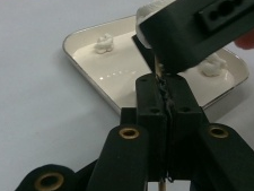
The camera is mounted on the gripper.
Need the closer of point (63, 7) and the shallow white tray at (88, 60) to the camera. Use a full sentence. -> Weighing point (63, 7) against the shallow white tray at (88, 60) for camera distance, the nearer is the shallow white tray at (88, 60).
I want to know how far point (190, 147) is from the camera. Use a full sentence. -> Point (190, 147) is at a depth of 78mm.
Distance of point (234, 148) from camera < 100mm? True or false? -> True.
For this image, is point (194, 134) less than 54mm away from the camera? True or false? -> False.
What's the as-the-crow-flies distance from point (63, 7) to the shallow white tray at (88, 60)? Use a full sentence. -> Going straight from point (63, 7) to the shallow white tray at (88, 60) covers 129mm.
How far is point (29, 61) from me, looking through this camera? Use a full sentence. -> The depth at point (29, 61) is 253mm.
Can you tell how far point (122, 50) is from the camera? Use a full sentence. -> From where the picture was taken, point (122, 50) is about 275mm away.
